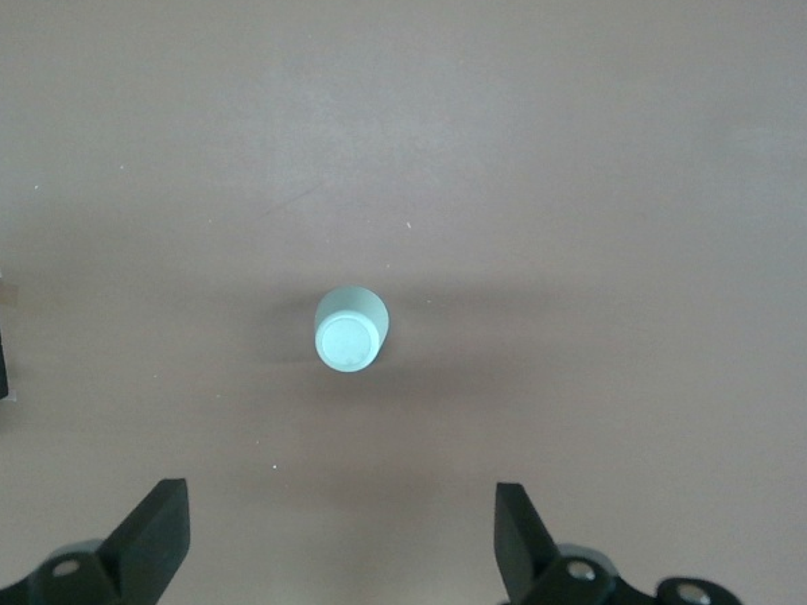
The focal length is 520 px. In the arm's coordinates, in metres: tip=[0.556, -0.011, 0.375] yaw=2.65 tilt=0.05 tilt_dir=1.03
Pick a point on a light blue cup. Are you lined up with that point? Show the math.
Light blue cup: at (353, 320)
Spot straight below the gripper: (366, 319)
Offset right in the image ~ -0.012 m
Offset up in the image ~ 0.001 m
Image right, in the arm's axes = (cos(yaw), sin(yaw)) = (cos(2.65), sin(2.65)) = (-0.882, 0.472)
Image up, in the arm's axes = (-sin(yaw), cos(yaw)) = (-0.472, -0.882)
Move = offset right * image right + offset up * image up = -0.012 * (-0.882, 0.472) + 0.001 * (-0.472, -0.882) = (0.010, -0.007) m
Goal = tip + move = (0.556, -0.011) + (0.010, -0.007) = (0.566, -0.018) m
Distance to move = sqrt(0.010**2 + (-0.007)**2) = 0.012 m
Lined up (within 0.02 m)? 0.012 < 0.02, so yes
